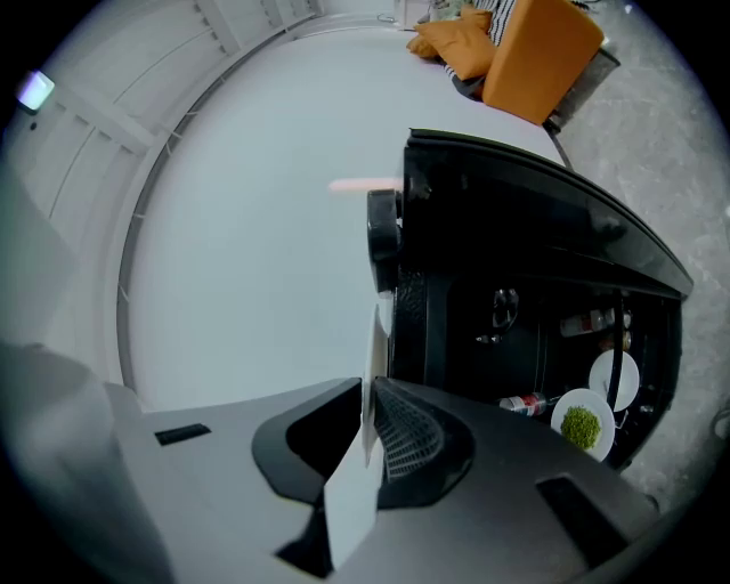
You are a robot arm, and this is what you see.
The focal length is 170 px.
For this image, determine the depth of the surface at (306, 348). roughly 45.4 cm
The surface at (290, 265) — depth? roughly 48.3 cm
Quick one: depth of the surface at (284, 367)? roughly 45.3 cm
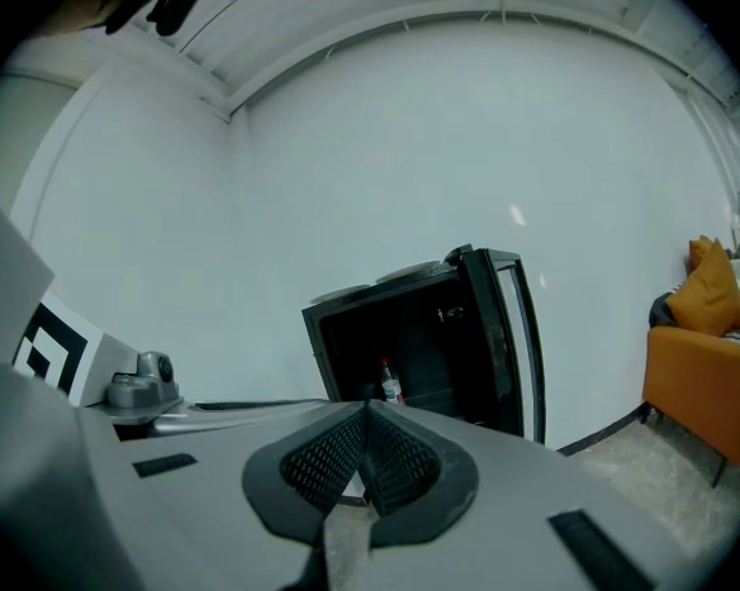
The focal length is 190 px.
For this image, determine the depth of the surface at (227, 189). roughly 91.1 cm
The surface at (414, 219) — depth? roughly 70.1 cm
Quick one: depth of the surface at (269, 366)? roughly 84.2 cm
